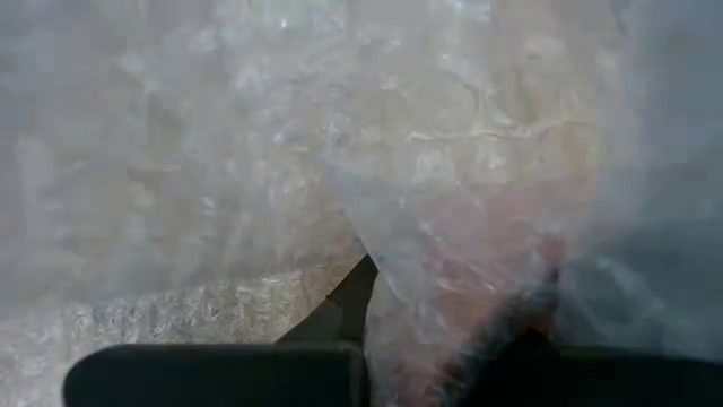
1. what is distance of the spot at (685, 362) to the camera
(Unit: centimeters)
3 cm
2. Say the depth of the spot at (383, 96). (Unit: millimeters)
163 mm
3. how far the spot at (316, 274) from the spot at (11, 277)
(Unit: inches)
4 in
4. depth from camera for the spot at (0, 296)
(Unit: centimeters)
13 cm
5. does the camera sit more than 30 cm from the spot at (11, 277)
no
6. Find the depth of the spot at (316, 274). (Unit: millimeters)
147 mm
